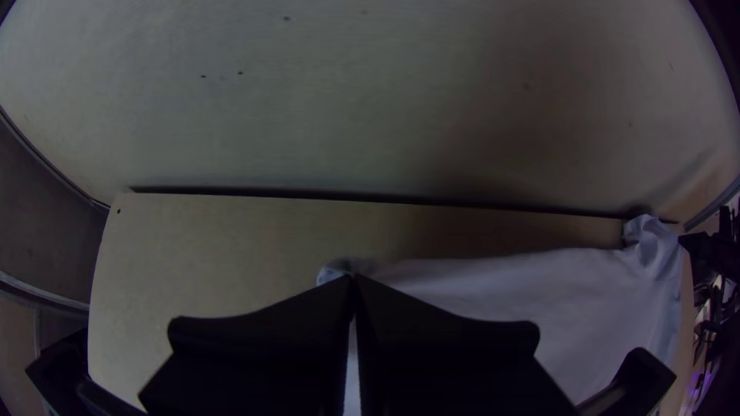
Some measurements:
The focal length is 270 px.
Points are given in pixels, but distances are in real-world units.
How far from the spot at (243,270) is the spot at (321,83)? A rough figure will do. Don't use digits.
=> seventeen centimetres
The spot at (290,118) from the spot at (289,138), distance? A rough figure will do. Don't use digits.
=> two centimetres
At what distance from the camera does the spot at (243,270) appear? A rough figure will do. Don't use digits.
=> twenty-three centimetres
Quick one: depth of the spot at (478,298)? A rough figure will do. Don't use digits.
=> twenty-one centimetres
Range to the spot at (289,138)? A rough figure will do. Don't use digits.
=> twenty-one centimetres
